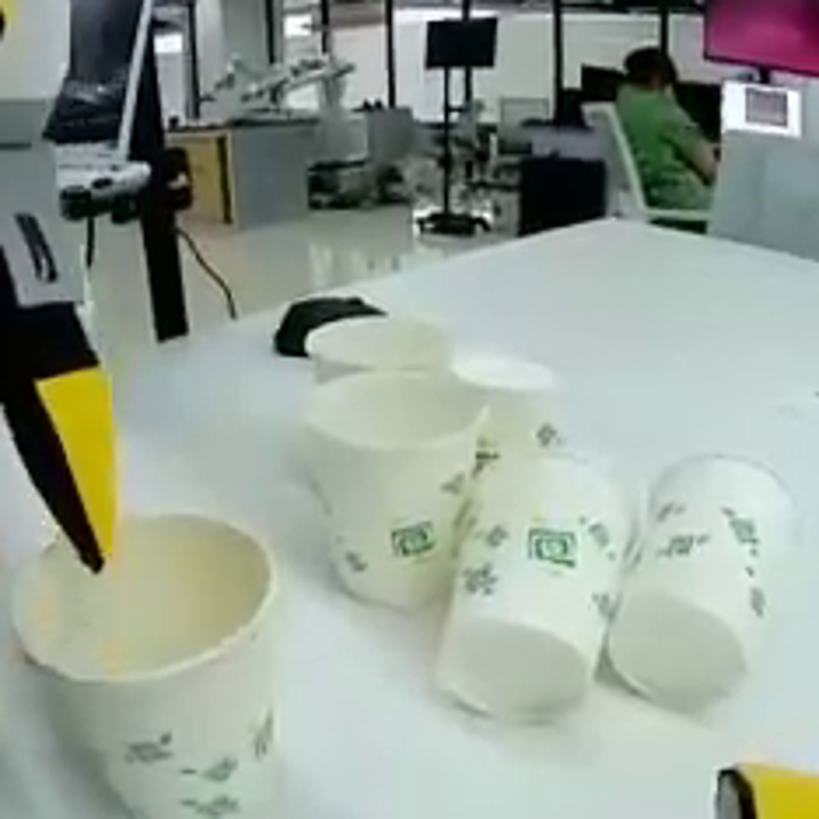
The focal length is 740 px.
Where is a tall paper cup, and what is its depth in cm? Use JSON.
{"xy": [362, 341], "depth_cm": 36.9}
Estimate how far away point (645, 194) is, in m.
2.103
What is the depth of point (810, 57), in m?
2.186
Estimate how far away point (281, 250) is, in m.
4.069
